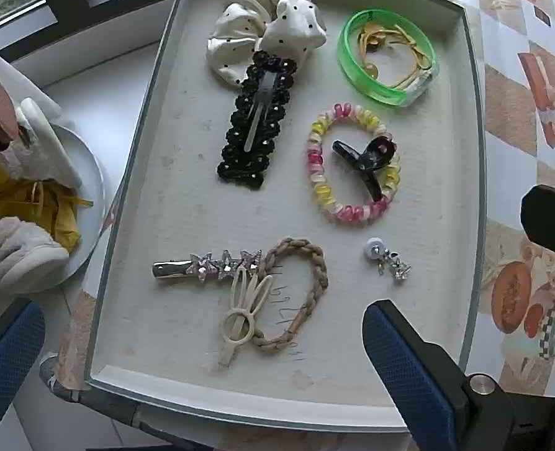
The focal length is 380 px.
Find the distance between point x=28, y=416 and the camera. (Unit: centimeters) about 65.3 cm
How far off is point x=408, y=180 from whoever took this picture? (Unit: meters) about 0.244 m
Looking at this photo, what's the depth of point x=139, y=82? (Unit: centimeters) about 81.9 cm
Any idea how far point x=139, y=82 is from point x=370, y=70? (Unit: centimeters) about 73.6 cm
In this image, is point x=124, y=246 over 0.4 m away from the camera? no
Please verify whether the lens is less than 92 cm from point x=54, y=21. yes
